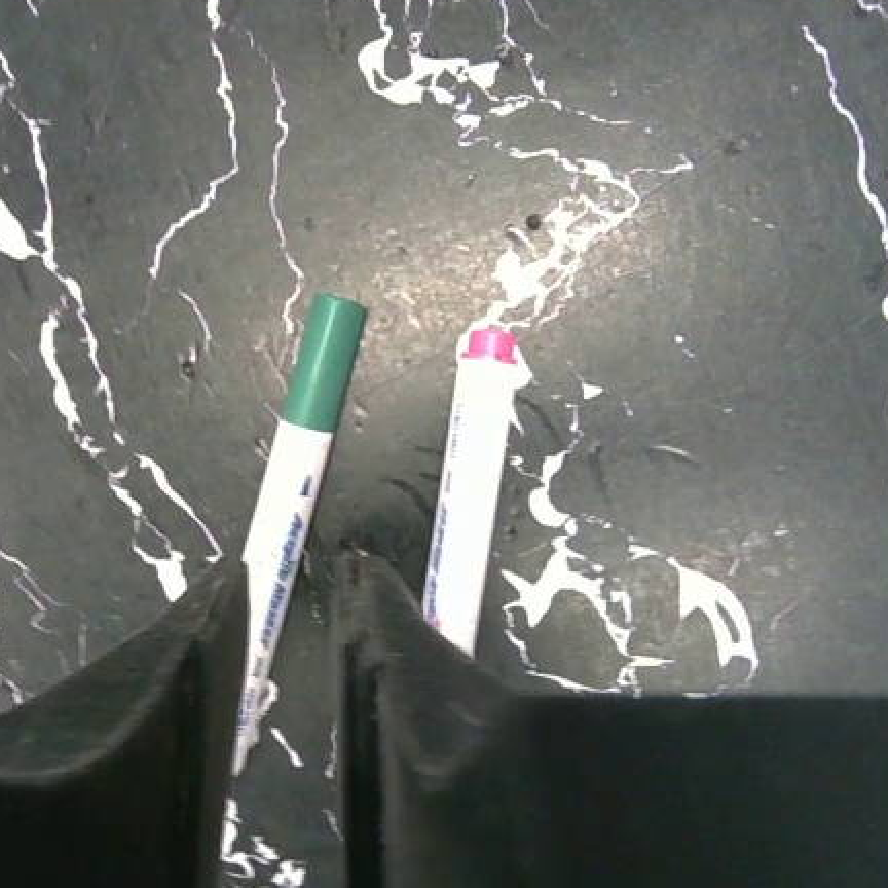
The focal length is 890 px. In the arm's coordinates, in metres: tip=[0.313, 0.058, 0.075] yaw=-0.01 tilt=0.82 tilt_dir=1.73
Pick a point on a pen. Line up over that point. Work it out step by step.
Pen: at (486, 385)
Going straight down, the gripper lands at: (345, 523)
Offset right in the picture: about 0.033 m
Offset up in the picture: about 0.032 m
Picture right, in the arm's axes = (cos(yaw), sin(yaw)) = (cos(-0.01), sin(-0.01)) = (1.000, -0.010)
Picture up, in the arm's axes = (-sin(yaw), cos(yaw)) = (0.010, 1.000)
Move = offset right * picture right + offset up * picture up = 0.033 * (1.000, -0.010) + 0.032 * (0.010, 1.000) = (0.033, 0.032) m
Target = tip + move = (0.313, 0.058) + (0.033, 0.032) = (0.346, 0.090) m
Distance to move = sqrt(0.033^2 + 0.032^2) = 0.046 m
Lined up before the move (within 0.02 m)? 0.046 >= 0.02, so no
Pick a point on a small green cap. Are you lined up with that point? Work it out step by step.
Small green cap: at (340, 317)
Going straight down, the gripper lands at: (345, 523)
Offset right in the picture: about 0.000 m
Offset up in the picture: about 0.047 m
Picture right, in the arm's axes = (cos(yaw), sin(yaw)) = (cos(-0.01), sin(-0.01)) = (1.000, -0.010)
Picture up, in the arm's axes = (-sin(yaw), cos(yaw)) = (0.010, 1.000)
Move = offset right * picture right + offset up * picture up = 0.000 * (1.000, -0.010) + 0.047 * (0.010, 1.000) = (0.000, 0.047) m
Target = tip + move = (0.313, 0.058) + (0.000, 0.047) = (0.313, 0.105) m
Distance to move = sqrt(0.000^2 + 0.047^2) = 0.047 m
Lined up (within 0.02 m)? 0.047 >= 0.02, so no
